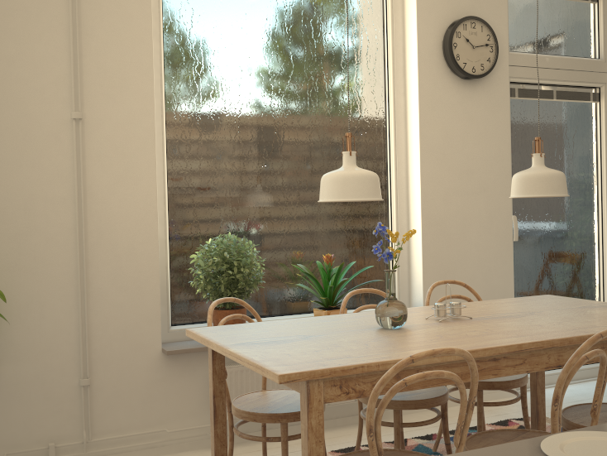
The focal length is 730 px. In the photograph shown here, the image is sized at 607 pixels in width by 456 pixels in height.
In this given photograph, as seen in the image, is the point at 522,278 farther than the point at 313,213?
Yes

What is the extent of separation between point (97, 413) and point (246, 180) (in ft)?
4.64

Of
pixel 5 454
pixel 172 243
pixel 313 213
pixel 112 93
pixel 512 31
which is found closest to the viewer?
pixel 5 454

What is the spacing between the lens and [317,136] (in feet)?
13.7

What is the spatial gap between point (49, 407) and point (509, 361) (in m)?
2.17

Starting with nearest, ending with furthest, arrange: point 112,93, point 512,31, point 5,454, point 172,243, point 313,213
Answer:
point 5,454 < point 112,93 < point 172,243 < point 313,213 < point 512,31

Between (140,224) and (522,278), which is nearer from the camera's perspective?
(140,224)

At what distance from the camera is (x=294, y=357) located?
7.18ft

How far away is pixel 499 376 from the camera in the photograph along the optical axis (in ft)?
7.60

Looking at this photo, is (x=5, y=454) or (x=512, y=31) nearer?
(x=5, y=454)

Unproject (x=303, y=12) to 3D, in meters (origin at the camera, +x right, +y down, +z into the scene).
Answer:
(0.00, -1.22, 4.13)

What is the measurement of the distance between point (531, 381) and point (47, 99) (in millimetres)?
2620

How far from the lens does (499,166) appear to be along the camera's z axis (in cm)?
452

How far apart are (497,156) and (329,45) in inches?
49.1

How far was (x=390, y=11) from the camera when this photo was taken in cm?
434

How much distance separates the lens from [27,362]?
11.0 feet

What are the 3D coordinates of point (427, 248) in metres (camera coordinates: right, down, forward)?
(0.73, 0.12, 4.30)

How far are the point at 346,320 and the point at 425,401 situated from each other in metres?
0.47

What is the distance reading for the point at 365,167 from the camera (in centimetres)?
431

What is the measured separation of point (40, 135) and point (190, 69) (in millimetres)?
882

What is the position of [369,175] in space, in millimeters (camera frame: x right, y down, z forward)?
(223, -180, 2492)

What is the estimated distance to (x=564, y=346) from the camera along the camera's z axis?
243cm

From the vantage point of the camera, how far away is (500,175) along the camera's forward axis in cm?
452
